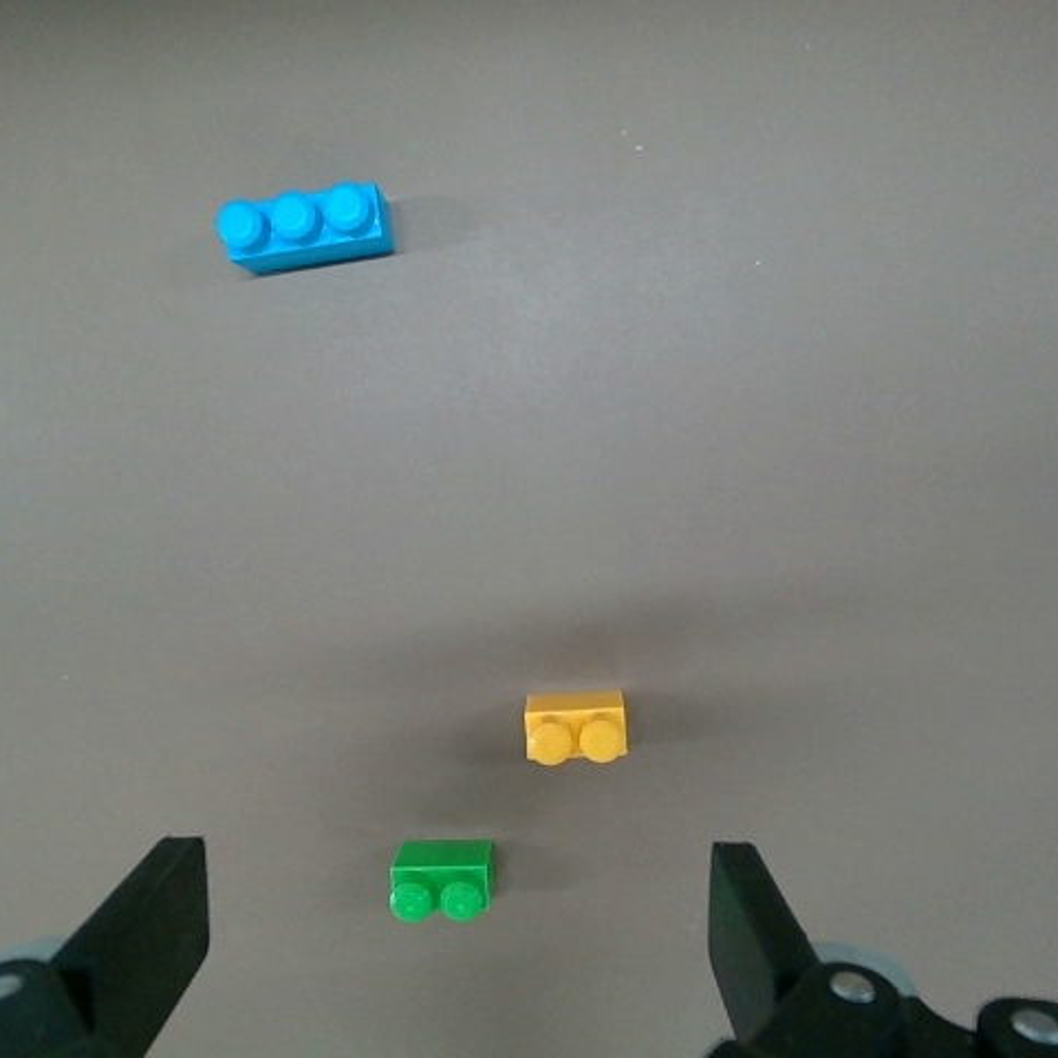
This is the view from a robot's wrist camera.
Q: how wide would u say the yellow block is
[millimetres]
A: 40
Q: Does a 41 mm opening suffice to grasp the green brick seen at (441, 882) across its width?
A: no
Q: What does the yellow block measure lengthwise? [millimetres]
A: 63
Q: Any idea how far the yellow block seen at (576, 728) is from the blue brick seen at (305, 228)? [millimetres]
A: 340
